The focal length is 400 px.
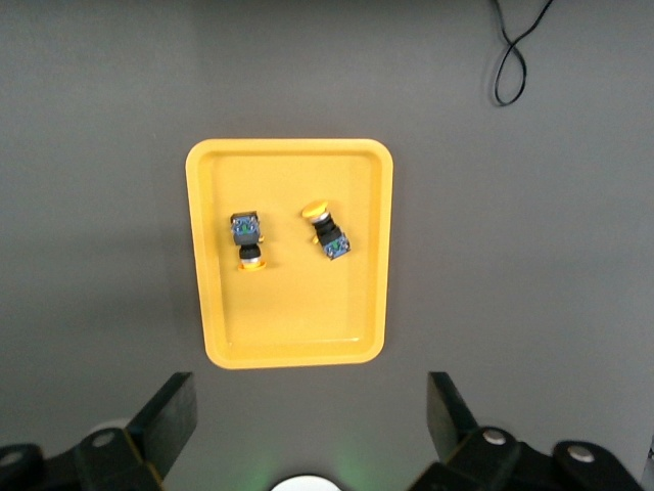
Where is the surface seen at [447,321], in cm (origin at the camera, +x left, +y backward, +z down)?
(-18.7, -63.0, 11.9)

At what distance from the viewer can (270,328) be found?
0.606 metres

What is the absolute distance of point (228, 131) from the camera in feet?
1.681

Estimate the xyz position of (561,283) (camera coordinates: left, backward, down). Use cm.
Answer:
(-36.9, -62.6, 5.9)

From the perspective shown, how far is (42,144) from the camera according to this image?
1.635 ft

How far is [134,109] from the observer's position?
0.495 m

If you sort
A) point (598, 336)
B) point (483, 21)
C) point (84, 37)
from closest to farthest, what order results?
point (84, 37)
point (483, 21)
point (598, 336)

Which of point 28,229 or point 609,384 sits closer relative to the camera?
point 28,229

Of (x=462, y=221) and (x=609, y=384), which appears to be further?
(x=609, y=384)

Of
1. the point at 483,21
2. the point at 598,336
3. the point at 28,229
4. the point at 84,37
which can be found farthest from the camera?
the point at 598,336

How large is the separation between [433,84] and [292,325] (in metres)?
0.396

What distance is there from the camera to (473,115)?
0.532 m

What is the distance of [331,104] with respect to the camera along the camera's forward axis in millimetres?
513

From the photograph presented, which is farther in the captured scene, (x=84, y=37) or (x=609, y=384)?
(x=609, y=384)

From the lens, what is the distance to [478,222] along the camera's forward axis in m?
0.582

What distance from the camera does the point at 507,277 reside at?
2.015ft

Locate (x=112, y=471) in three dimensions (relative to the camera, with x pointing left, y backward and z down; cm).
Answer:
(5.1, -9.3, 5.3)

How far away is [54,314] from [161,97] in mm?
351

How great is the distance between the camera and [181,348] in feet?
1.982

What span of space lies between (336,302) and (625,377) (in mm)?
546

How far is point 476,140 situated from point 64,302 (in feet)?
2.058

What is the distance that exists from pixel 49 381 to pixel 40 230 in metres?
0.241

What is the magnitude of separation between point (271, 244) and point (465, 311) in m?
0.323
